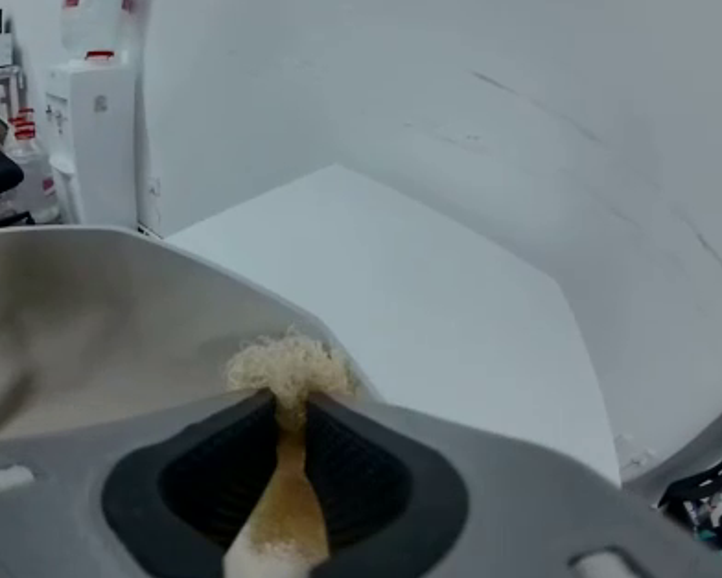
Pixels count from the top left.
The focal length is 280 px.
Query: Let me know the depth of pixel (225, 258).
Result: 27.5 cm
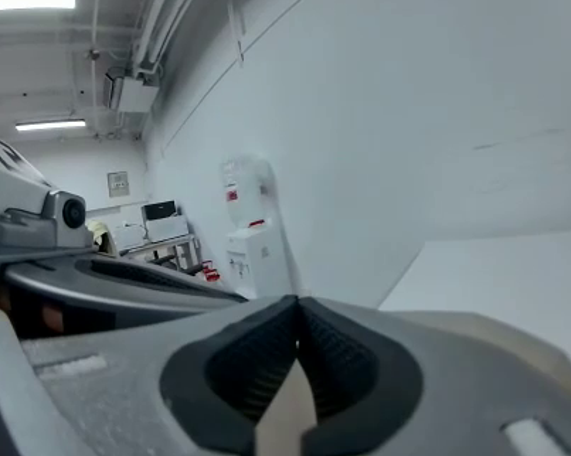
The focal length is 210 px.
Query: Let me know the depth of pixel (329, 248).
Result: 122.9 cm
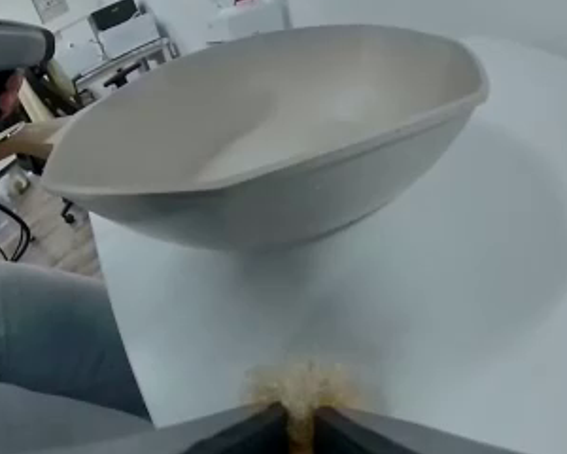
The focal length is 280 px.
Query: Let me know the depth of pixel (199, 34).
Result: 188.9 cm
